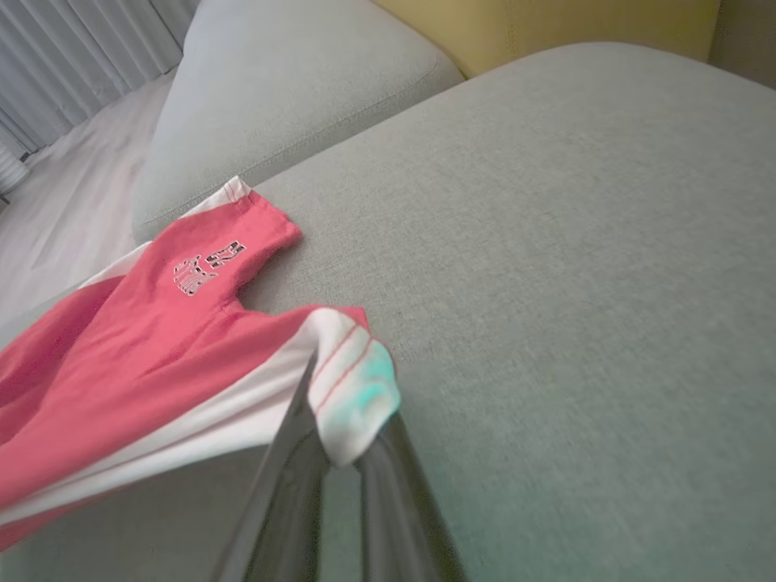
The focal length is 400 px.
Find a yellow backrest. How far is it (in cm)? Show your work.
Location: (487, 31)
Opposite edges: (428, 38), (711, 38)
Size in the image = 711 - 428 = 283 px
Physical size ≈ 37.8 cm
Depth = focal length * physical size / size in the image = 400 * 37.8 / 283 = 53.4 cm
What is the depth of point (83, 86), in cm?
313.9
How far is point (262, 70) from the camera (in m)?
0.700
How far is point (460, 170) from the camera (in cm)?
29.8
